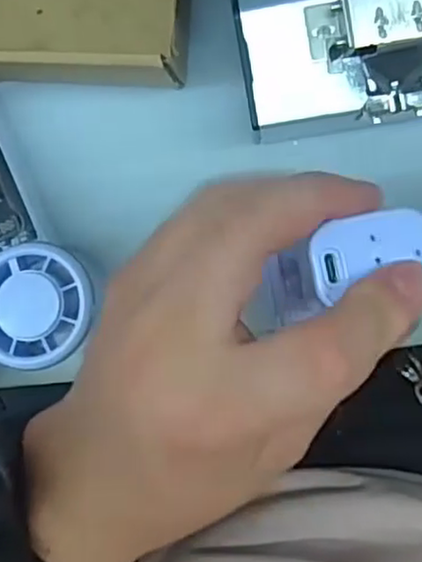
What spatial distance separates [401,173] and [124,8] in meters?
0.18

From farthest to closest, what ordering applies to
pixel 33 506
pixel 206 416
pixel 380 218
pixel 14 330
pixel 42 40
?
pixel 42 40
pixel 14 330
pixel 33 506
pixel 380 218
pixel 206 416

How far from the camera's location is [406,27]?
0.789 feet

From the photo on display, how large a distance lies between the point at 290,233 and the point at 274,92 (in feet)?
0.63

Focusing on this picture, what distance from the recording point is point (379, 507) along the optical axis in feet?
1.14

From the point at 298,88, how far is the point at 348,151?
4.6 cm

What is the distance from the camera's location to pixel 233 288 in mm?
190

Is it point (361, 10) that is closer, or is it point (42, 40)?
point (361, 10)

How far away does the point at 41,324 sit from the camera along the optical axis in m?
0.30

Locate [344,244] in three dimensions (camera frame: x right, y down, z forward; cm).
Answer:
(4.2, -1.2, 20.3)

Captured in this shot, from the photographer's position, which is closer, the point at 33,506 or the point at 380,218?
the point at 380,218

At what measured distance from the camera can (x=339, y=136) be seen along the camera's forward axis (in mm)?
354

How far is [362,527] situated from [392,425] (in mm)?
96

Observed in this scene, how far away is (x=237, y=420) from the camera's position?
0.587 ft

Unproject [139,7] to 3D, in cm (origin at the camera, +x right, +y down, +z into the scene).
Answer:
(-3.9, -15.1, 33.6)

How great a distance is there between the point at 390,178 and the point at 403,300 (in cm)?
18.5

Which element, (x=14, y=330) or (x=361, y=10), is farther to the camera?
(x=14, y=330)

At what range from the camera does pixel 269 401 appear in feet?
0.58

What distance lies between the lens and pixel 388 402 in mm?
423

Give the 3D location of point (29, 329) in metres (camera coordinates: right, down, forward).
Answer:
(-0.083, 0.021, 0.303)

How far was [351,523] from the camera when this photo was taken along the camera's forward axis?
341 mm

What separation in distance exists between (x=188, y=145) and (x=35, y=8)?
4.60 inches

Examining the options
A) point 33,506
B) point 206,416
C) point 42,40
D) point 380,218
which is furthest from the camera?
point 42,40
